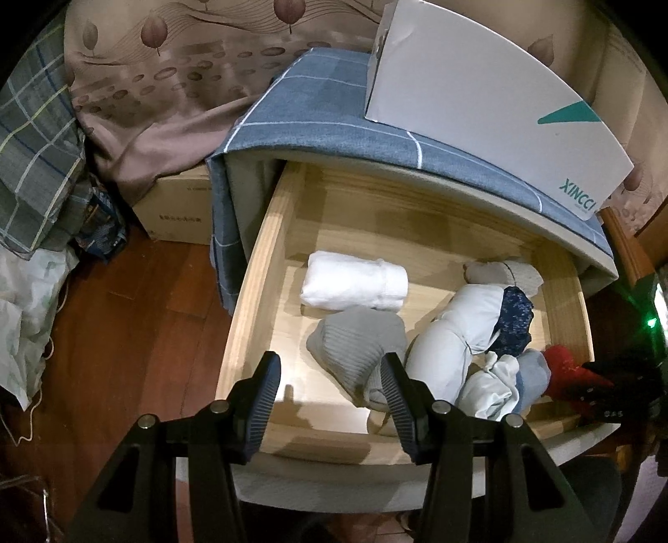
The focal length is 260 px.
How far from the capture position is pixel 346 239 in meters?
0.29

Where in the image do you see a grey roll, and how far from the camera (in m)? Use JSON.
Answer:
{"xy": [359, 351], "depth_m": 0.192}

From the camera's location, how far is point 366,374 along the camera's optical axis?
0.19 metres

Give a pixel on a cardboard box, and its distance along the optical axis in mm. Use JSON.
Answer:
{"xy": [180, 213], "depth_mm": 496}

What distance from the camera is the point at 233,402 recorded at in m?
0.08

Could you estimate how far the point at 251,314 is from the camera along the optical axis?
0.532 feet

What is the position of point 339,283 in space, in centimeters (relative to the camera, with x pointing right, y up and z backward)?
(0.7, 0.4, -21.3)

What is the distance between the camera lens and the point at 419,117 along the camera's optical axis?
16.0 centimetres

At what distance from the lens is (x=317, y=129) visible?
0.15 meters

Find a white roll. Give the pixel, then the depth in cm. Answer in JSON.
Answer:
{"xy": [355, 286], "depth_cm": 21.4}

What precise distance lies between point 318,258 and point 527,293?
0.26 meters

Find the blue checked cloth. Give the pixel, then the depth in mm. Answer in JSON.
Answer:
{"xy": [317, 109], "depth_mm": 170}

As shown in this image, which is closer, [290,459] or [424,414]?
[424,414]

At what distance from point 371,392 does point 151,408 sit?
519 mm

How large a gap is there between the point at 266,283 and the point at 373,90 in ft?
0.55

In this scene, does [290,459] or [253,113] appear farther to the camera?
[253,113]

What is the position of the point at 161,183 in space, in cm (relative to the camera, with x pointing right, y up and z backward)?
(-34.3, 21.2, -40.8)

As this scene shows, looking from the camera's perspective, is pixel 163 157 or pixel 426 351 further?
pixel 163 157

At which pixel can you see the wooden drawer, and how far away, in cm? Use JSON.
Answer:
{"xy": [267, 267], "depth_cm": 18.1}

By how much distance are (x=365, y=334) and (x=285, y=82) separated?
0.26m

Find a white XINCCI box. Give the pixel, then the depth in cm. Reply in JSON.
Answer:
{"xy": [493, 100], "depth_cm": 12.5}

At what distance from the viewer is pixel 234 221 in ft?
0.71

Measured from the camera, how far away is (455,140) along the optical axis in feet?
0.56
